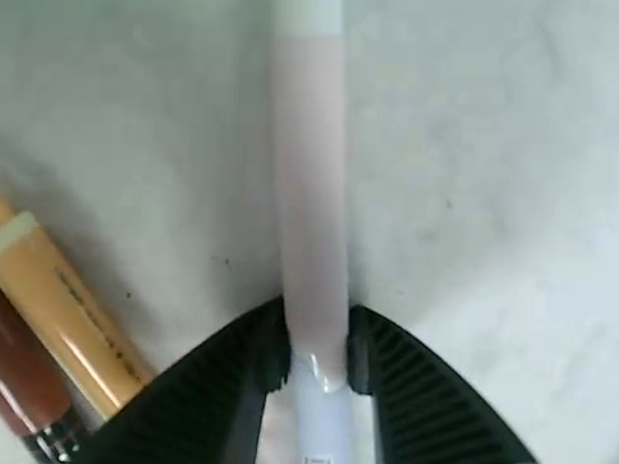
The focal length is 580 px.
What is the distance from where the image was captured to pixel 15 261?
12.6 centimetres

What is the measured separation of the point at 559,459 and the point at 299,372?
92mm

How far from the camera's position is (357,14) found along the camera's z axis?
0.120 meters

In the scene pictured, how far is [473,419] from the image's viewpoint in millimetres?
90

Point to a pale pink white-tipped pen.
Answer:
(308, 177)

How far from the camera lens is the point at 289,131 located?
0.409 feet

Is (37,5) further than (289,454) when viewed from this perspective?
No

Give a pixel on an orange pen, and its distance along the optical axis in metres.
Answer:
(58, 292), 0.130 metres

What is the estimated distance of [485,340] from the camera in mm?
152

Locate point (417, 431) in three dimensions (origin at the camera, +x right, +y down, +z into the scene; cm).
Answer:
(1.7, 3.1, 8.8)

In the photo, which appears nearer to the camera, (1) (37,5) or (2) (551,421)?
(1) (37,5)

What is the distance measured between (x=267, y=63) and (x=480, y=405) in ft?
0.264

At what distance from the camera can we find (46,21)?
11.8 centimetres

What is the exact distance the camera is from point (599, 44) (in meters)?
0.125

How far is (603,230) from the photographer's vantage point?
0.468 feet

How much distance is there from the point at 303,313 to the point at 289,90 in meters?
0.049

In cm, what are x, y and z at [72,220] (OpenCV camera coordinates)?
(-5.4, -0.3, 13.4)

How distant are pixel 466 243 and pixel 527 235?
1.6 centimetres
